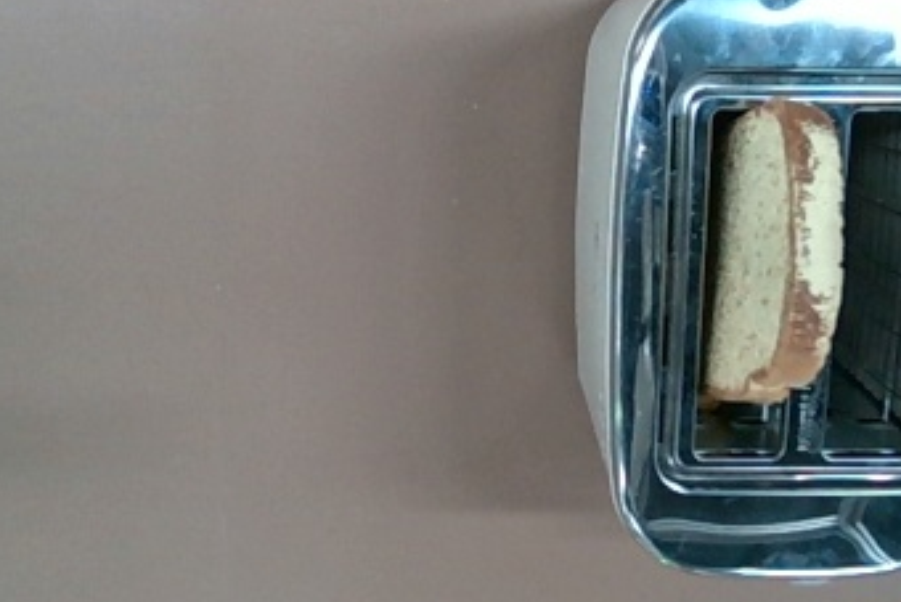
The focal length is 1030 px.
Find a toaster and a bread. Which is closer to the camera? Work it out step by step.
Toaster: pixel (849, 476), depth ~ 41.3 cm
Bread: pixel (775, 301), depth ~ 34.6 cm
Depths: 34.6 < 41.3
Closer: bread
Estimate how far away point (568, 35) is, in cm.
54.8
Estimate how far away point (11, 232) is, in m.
0.572
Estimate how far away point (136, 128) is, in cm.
55.9
